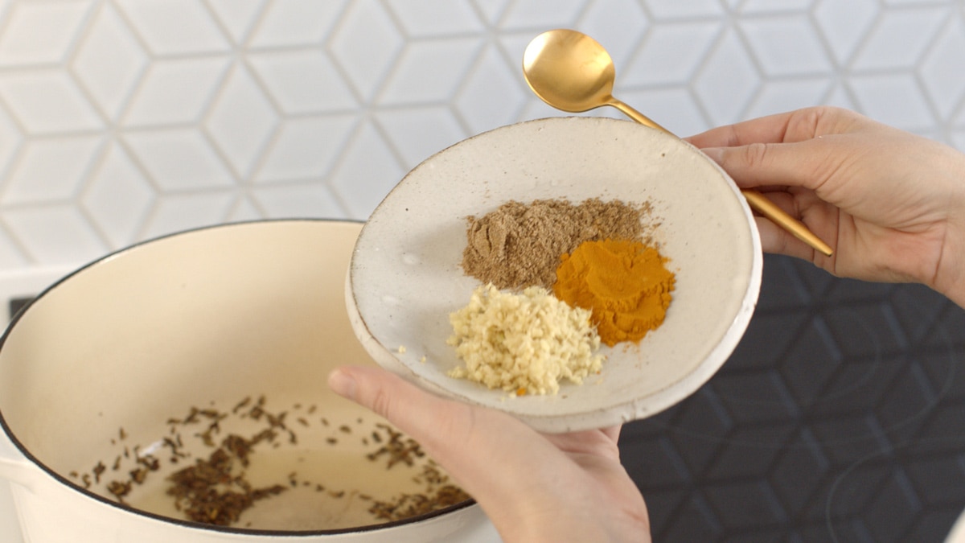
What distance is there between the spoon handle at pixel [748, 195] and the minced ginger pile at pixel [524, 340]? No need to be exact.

About 0.14 meters

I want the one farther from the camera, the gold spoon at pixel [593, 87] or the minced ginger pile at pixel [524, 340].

The gold spoon

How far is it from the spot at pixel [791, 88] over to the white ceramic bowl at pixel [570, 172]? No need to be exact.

About 0.26 meters

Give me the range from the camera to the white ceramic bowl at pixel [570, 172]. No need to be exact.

About 0.50 meters

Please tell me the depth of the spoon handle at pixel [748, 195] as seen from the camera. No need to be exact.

About 0.50 meters

